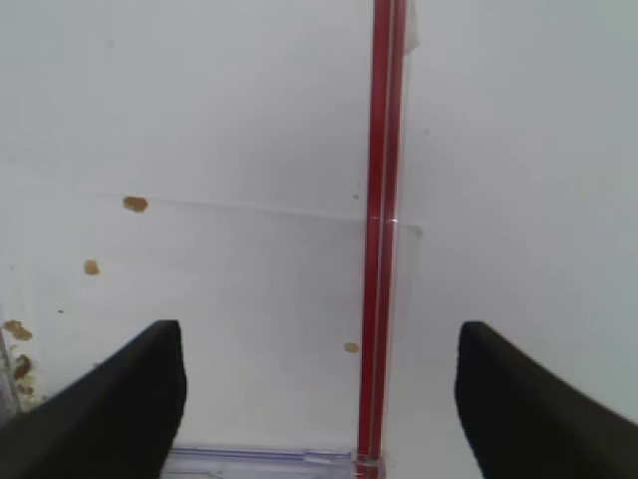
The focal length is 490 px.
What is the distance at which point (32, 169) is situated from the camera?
7.26 inches

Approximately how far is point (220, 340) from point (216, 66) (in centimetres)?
11.1

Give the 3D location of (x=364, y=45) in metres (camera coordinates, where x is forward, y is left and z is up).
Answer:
(0.165, -0.014, 0.060)

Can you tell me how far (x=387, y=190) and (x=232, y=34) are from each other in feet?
0.252

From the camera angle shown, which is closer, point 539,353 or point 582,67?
point 582,67

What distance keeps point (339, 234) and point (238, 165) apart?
46mm

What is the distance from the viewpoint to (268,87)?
0.561ft

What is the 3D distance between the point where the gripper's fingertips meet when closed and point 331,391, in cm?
10.2

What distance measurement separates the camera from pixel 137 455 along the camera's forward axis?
0.306 ft

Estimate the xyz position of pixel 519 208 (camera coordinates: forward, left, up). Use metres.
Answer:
(0.182, -0.074, 0.006)

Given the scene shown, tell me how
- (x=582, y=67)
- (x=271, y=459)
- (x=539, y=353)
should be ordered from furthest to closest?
(x=271, y=459), (x=539, y=353), (x=582, y=67)

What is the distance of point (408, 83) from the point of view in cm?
16.9

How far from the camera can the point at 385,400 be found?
213 mm

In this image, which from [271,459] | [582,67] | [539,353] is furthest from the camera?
[271,459]

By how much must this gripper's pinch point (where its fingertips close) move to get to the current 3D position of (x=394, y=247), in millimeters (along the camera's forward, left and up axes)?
(70, -28, 24)

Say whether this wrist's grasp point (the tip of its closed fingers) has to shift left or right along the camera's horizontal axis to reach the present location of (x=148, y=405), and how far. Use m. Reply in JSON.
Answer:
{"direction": "left", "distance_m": 0.034}

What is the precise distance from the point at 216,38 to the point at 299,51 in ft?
0.093

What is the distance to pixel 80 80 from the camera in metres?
0.173

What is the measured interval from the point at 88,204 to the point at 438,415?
0.170 metres

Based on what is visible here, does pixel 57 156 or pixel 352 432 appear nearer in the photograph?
pixel 57 156

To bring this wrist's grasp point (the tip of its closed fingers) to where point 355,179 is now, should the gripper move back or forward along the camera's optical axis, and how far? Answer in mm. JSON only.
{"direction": "forward", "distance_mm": 62}

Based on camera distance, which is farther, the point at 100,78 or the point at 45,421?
the point at 100,78

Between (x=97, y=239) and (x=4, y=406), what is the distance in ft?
0.319

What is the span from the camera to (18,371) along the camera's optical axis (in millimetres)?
215

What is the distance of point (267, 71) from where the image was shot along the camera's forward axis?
16.9 centimetres

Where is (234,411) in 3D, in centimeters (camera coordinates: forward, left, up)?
(21.9, 3.9, -8.4)

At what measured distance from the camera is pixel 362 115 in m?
0.173
